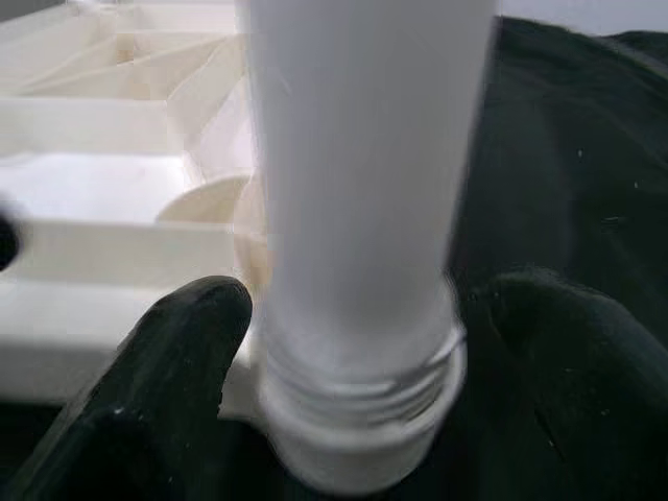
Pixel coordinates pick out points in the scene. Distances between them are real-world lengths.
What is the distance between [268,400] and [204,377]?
0.040 metres

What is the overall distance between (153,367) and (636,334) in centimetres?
7.5

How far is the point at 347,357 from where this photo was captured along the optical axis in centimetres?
8.8

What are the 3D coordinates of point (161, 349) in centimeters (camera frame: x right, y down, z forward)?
(-2.7, 1.6, 6.5)

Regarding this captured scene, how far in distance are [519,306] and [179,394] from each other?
6.8 cm

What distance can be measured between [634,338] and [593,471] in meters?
0.022

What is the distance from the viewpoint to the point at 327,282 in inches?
3.19

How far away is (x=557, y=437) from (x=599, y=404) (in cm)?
1.4

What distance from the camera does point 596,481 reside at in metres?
0.064

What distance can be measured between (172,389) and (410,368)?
0.168 feet

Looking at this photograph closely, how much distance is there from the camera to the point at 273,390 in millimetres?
103

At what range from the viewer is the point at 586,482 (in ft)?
0.218

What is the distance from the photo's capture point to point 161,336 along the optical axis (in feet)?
0.222

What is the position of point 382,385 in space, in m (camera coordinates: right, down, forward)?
(0.010, 0.030, 0.088)

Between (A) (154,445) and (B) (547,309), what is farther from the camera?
(B) (547,309)

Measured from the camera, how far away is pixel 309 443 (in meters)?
0.098

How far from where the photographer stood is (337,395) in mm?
89

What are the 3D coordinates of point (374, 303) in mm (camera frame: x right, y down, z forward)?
(8, 12, 84)

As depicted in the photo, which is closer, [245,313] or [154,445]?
[154,445]

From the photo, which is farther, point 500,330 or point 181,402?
point 500,330

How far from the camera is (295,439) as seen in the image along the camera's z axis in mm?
101
